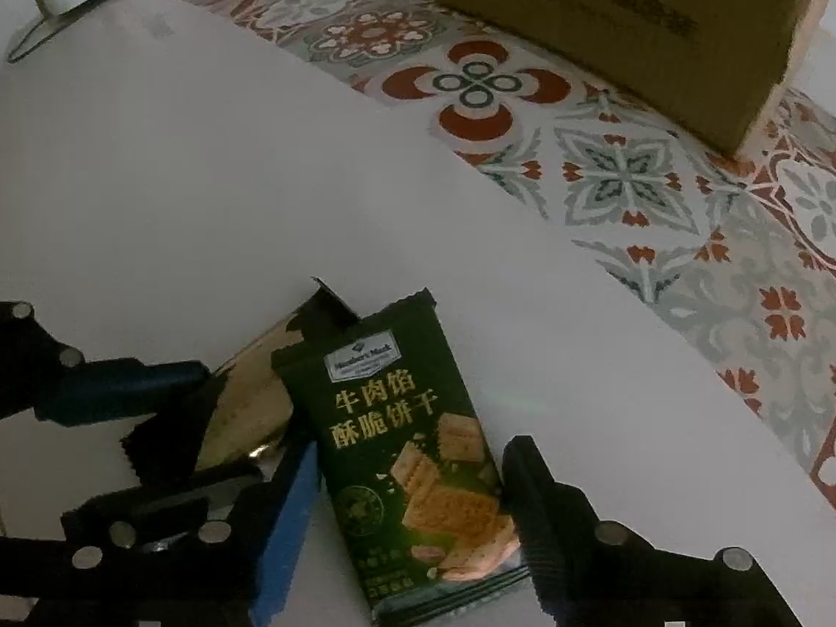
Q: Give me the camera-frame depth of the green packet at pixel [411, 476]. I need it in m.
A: Roughly 0.108 meters.
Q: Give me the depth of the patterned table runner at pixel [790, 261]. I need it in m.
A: Roughly 0.151 meters.
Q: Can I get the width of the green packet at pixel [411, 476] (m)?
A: Roughly 0.042 meters.
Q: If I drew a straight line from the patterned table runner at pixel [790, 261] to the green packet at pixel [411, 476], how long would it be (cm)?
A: Roughly 18.9 centimeters.
